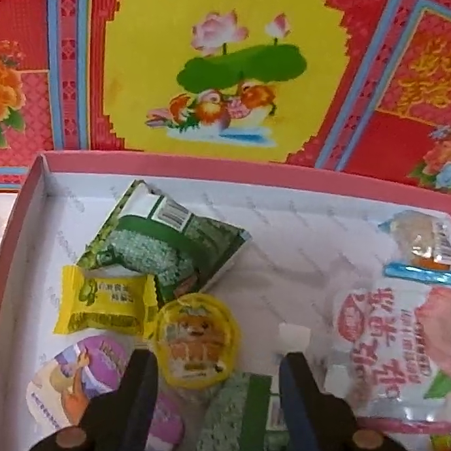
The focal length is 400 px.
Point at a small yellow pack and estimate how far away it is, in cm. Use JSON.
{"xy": [124, 303], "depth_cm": 17.0}
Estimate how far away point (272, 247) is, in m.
0.23
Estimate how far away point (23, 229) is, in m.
0.18
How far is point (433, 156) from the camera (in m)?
0.22
